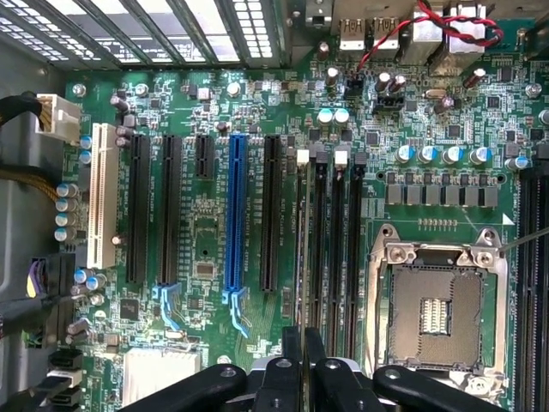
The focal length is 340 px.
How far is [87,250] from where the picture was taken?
209 mm

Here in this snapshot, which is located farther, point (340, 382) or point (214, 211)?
point (214, 211)

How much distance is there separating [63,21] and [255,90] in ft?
0.333

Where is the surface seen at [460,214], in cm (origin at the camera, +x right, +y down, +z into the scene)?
(10.6, 0.2, 19.2)

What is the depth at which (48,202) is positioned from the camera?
0.686 ft

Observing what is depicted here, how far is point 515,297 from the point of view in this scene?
0.617 feet

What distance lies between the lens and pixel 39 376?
0.679 feet

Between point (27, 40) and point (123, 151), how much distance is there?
0.073 meters

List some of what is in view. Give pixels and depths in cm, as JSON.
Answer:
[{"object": "open silver metal processor socket", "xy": [437, 299], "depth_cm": 19.2}, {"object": "ram", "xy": [303, 257], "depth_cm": 19.8}, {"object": "green motherboard", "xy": [197, 103], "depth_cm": 20.8}]

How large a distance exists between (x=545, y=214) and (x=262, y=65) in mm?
180

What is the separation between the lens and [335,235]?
196mm

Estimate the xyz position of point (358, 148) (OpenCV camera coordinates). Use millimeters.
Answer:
(50, -36, 198)

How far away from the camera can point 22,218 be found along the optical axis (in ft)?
0.638

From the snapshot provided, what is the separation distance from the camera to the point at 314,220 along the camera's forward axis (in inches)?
7.77

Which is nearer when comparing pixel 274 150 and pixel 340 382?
pixel 340 382

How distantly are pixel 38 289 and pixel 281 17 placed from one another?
18.3 centimetres

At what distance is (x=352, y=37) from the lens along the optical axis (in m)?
0.183
